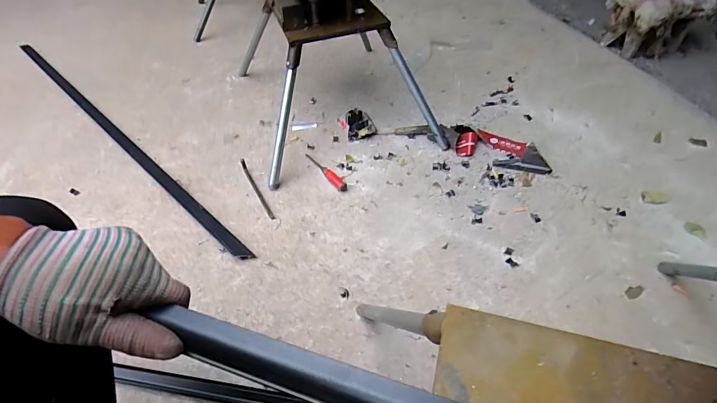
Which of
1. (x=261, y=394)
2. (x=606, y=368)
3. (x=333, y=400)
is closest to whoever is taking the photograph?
(x=333, y=400)

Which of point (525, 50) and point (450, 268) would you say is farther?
point (525, 50)

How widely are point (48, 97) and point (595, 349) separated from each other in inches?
77.00

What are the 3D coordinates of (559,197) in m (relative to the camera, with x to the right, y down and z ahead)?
(0.509, -0.010, 0.986)

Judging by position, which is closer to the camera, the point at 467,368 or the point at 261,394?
the point at 467,368

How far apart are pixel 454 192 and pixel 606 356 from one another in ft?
2.34

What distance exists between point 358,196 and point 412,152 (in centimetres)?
23.9

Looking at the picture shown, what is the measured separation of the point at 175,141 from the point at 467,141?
3.042 ft

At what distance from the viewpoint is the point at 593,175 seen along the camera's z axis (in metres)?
1.02

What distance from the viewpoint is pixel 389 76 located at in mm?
1412

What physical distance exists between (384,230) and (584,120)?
74.2cm

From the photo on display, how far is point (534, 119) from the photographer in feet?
3.98

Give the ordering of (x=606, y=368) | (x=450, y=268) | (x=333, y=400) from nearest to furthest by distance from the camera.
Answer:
(x=333, y=400)
(x=606, y=368)
(x=450, y=268)

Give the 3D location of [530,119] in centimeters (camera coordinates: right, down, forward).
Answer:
(53.2, -25.4, 121.0)

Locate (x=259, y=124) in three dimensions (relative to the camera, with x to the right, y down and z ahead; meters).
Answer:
(-0.305, -0.236, 1.197)

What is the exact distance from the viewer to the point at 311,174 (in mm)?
1112

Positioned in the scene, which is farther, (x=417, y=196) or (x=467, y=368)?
(x=417, y=196)

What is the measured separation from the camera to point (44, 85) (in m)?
1.60

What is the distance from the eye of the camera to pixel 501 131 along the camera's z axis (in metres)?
1.18

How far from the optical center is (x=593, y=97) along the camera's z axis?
1.25 meters

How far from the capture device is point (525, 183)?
1.03 meters

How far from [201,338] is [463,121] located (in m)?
1.08

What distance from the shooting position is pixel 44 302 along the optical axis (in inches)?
10.54
